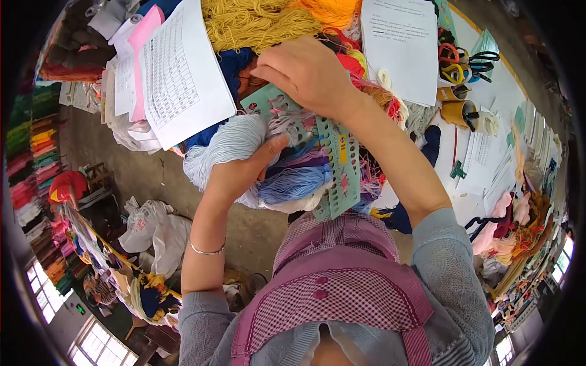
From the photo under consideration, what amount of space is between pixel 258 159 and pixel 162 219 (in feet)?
4.927

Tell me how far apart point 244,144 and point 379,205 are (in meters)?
0.531

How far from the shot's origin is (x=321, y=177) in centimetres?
29.2

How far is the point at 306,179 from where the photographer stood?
28.6cm

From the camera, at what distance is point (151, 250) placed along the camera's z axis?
1298mm

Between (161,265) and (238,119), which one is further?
(161,265)

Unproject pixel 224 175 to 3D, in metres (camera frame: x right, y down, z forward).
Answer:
(-0.079, -0.010, 0.219)

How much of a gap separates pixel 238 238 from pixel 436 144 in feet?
4.806

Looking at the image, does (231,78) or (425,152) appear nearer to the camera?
(231,78)

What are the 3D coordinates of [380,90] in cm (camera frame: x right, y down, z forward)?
(19.2, -19.9, 33.2)

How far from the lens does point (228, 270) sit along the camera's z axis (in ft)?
5.514

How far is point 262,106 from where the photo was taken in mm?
271

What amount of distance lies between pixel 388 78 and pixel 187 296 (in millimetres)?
644

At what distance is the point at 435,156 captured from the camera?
0.474 metres

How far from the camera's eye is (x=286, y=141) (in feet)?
0.805

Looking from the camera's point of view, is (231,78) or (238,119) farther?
(231,78)

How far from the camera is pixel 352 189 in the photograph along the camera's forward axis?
35.2cm

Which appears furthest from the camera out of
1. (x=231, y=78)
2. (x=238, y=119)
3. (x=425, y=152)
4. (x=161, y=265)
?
(x=161, y=265)

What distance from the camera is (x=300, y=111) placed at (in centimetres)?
25.0

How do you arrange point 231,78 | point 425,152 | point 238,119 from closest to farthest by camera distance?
point 238,119
point 231,78
point 425,152

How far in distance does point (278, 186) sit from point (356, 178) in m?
0.153

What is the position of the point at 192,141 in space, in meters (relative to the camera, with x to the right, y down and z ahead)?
(-0.176, -0.077, 0.303)

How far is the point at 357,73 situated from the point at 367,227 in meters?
0.401
